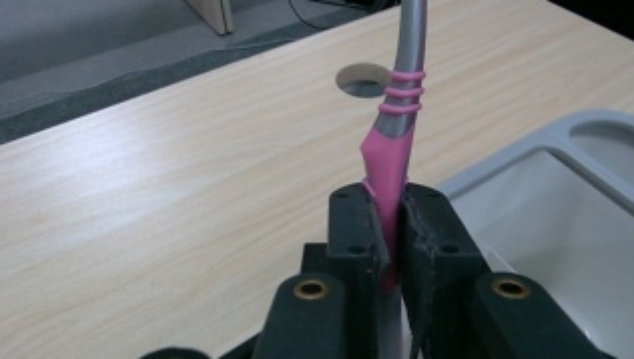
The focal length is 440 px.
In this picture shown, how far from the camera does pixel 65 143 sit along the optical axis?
31.5 cm

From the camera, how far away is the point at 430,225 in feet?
0.28

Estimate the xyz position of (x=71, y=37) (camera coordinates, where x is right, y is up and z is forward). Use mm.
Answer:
(-915, 533, 1692)

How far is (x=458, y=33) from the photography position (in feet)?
1.37

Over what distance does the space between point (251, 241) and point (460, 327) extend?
0.19 metres

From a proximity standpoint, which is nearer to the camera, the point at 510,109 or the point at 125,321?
the point at 125,321

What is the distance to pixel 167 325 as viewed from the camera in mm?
223

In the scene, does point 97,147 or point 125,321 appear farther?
point 97,147

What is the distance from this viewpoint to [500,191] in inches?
6.19

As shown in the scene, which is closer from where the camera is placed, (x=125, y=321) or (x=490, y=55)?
(x=125, y=321)

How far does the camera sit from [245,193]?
11.10 inches

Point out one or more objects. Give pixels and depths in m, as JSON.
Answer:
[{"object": "toothbrush", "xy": [392, 123], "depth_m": 0.100}, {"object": "tub", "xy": [626, 249], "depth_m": 0.147}]

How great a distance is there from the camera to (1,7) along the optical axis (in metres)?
1.84

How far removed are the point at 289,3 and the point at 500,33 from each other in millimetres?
1598

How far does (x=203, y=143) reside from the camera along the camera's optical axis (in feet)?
1.03

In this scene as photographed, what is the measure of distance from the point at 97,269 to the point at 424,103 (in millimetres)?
253

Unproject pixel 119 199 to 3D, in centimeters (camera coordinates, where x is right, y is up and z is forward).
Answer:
(-12.3, -1.3, 28.0)

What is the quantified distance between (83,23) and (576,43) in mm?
1847
